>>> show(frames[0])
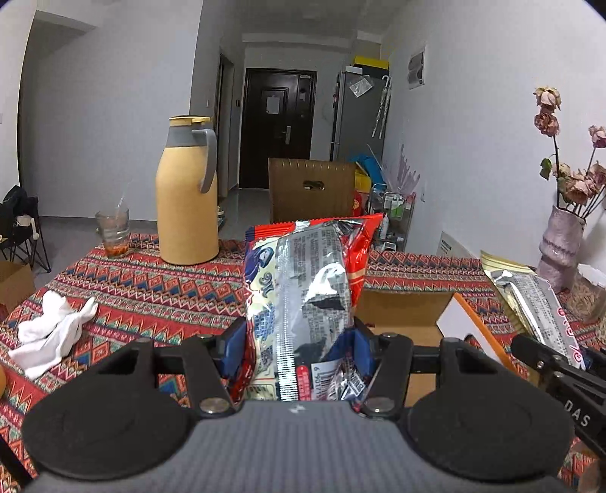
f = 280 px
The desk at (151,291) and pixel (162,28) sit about 2.94 m from each other.
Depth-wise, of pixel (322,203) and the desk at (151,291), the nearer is the desk at (151,291).
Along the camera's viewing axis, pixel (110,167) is 2.50 m out.
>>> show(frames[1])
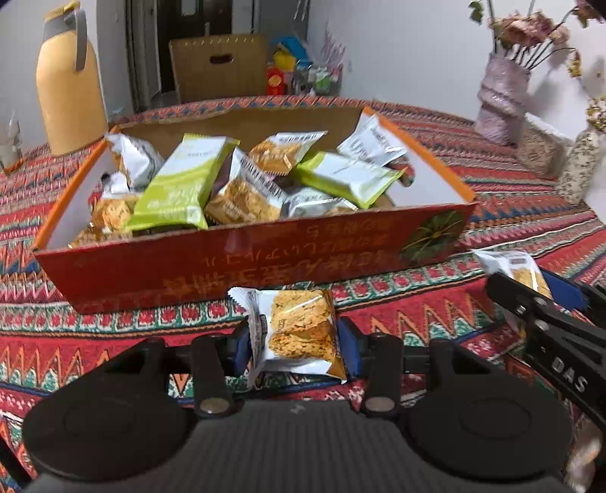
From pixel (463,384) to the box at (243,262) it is 0.14 m.
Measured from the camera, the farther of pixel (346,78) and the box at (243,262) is pixel (346,78).
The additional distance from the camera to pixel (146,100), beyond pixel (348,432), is 3.05 m.
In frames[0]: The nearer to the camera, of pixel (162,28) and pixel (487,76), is pixel (487,76).
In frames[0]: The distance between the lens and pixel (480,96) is 1.09 m.
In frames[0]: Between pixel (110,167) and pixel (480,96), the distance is 3.32 m.
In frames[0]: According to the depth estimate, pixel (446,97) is 1.44 m from the camera.
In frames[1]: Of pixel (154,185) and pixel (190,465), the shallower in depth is pixel (190,465).
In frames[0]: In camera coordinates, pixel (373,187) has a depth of 2.40 m.
